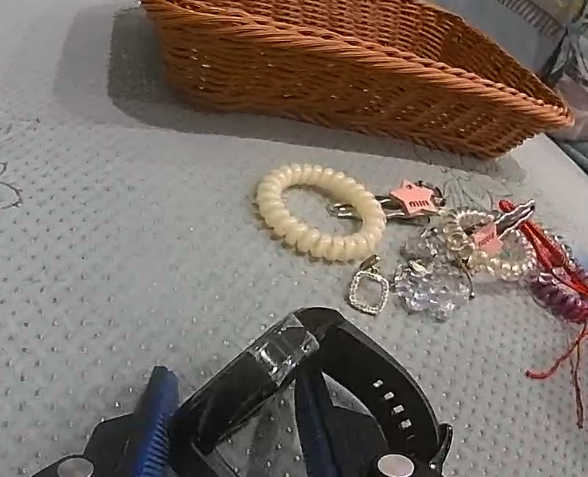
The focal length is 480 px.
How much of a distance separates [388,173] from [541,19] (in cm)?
48.2

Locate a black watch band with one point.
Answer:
[382, 375]

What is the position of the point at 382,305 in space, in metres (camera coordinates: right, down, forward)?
(0.034, 0.026, 0.180)

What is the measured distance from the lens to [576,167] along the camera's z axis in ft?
1.562

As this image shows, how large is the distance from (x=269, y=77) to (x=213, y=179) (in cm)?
6.2

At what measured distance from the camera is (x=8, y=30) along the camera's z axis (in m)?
0.272

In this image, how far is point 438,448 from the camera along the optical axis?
0.130 meters

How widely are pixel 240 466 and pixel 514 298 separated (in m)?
0.157

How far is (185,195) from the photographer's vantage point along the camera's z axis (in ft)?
0.626

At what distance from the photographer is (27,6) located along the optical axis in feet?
1.040

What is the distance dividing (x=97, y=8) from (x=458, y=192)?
0.310 metres

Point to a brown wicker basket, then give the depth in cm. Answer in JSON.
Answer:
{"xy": [338, 59], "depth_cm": 21.0}

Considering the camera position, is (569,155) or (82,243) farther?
(569,155)

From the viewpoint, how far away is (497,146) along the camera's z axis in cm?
31.1

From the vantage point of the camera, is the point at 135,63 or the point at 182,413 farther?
the point at 135,63

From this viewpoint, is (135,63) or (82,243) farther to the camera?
(135,63)

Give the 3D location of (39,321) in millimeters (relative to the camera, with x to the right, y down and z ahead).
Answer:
(-77, 25, 128)

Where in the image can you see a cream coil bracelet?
(321, 209)

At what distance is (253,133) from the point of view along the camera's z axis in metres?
0.242

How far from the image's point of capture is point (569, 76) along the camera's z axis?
48.2 centimetres
